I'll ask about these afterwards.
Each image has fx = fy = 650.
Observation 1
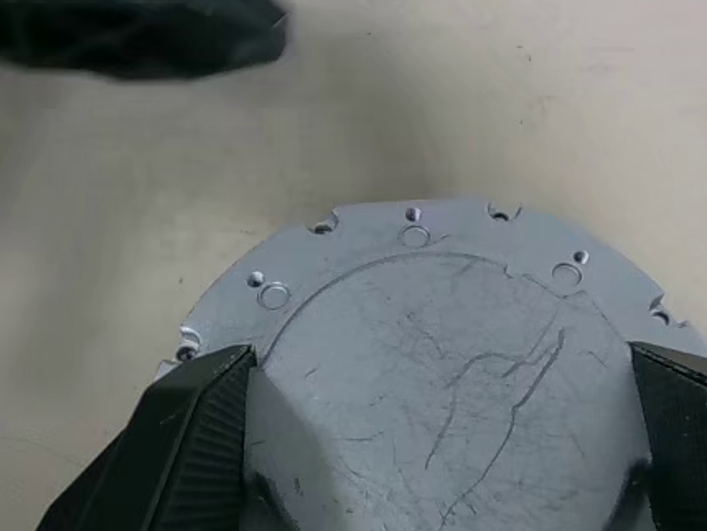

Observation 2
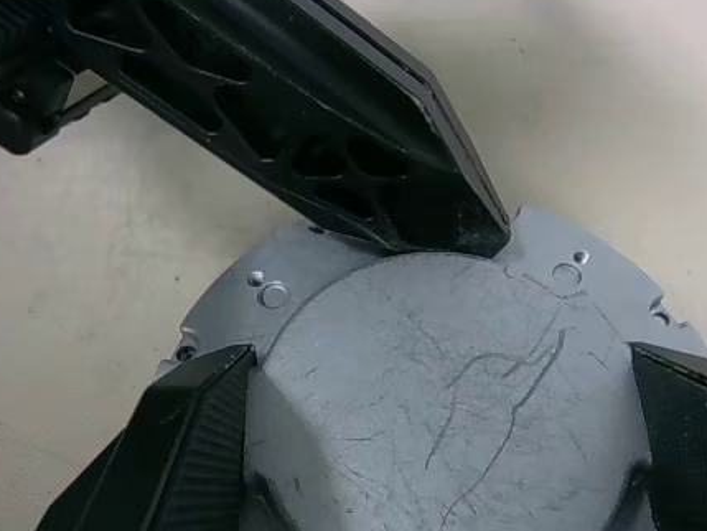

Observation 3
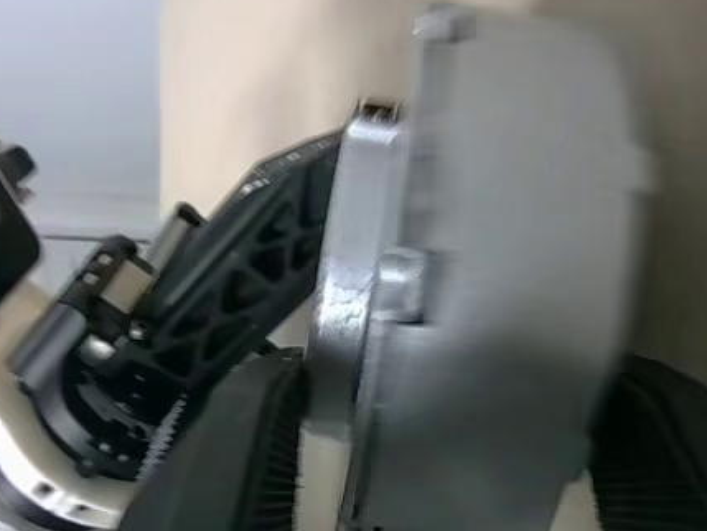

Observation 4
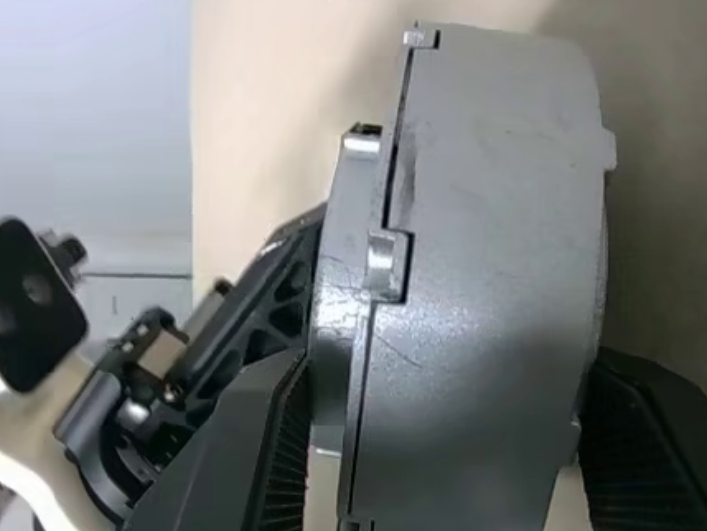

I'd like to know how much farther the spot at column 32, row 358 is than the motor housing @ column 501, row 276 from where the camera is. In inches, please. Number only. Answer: 3.6
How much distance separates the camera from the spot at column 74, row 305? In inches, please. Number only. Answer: 7.6
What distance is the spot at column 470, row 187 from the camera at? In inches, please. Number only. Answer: 3.2
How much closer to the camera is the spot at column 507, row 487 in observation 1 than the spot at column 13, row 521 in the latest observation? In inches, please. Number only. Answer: 4.2
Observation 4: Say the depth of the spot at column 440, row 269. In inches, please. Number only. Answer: 3.1
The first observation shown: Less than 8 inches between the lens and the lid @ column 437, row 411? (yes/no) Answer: Yes.
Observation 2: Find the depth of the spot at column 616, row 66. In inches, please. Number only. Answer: 6.7
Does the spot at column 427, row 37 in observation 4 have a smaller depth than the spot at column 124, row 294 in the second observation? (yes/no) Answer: Yes.
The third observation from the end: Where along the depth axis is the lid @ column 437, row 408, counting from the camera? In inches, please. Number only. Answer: 3.7
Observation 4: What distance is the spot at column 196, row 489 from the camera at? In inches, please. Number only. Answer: 2.6
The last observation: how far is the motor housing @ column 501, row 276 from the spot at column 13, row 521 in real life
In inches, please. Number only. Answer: 7.2
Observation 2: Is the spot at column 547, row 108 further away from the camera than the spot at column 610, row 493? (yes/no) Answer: Yes.
